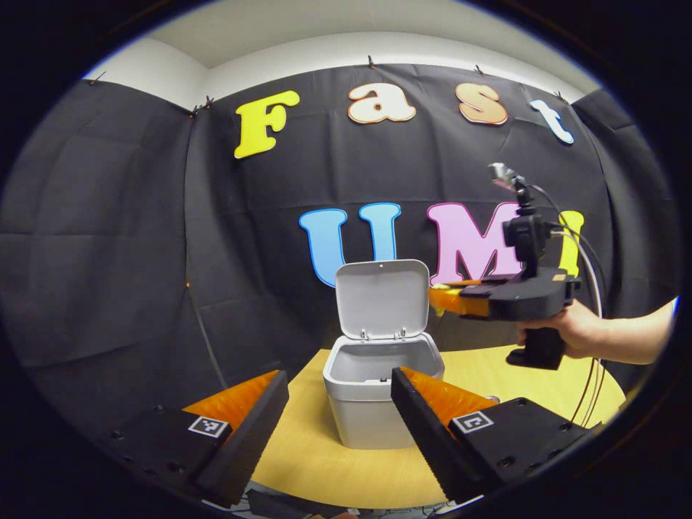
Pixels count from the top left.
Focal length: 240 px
Q: Depth ordering question: the open garbage bin in front of the spot at 371,300 relative to the camera? (yes/no)
A: Yes
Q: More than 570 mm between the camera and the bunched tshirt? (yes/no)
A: This photo doesn't show any bunched tshirt.
